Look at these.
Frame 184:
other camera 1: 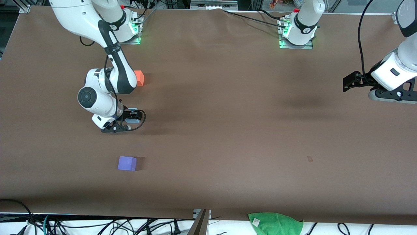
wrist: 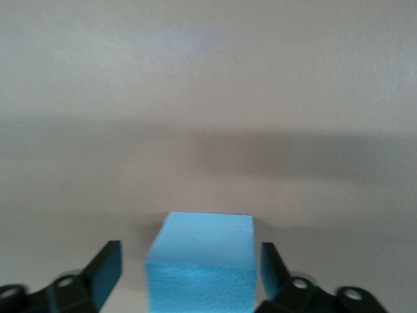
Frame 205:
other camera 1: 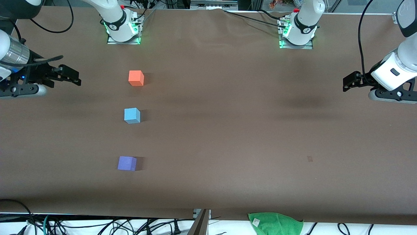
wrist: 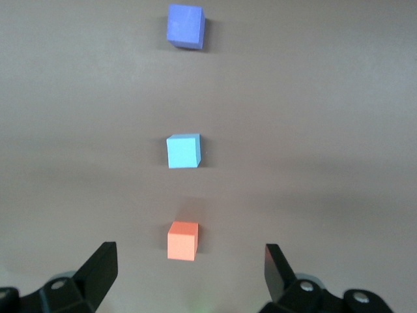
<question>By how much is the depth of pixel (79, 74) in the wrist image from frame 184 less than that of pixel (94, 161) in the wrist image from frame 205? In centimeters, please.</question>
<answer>42.3 centimetres</answer>
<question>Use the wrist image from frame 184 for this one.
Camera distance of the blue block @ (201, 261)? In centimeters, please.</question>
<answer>13.3 centimetres</answer>
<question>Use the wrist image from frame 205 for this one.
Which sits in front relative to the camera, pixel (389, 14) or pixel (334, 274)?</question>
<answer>Pixel (389, 14)</answer>
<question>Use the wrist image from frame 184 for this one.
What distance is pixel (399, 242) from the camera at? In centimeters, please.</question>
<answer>17.4 centimetres</answer>
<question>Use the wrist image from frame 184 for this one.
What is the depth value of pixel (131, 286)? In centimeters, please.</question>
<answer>19.9 centimetres</answer>
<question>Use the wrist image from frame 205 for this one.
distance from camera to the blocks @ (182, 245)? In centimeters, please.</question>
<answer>55.9 centimetres</answer>
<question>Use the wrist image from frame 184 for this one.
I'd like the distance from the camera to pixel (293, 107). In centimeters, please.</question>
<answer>16.0 centimetres</answer>
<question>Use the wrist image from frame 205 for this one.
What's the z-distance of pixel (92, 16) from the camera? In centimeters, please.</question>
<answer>51.3 centimetres</answer>
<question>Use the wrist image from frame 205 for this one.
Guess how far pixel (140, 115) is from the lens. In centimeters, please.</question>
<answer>55.4 centimetres</answer>
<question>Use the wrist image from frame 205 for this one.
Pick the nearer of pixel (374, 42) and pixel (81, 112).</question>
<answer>Pixel (374, 42)</answer>
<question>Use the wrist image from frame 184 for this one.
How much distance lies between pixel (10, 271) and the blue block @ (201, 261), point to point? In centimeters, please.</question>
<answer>17.8 centimetres</answer>
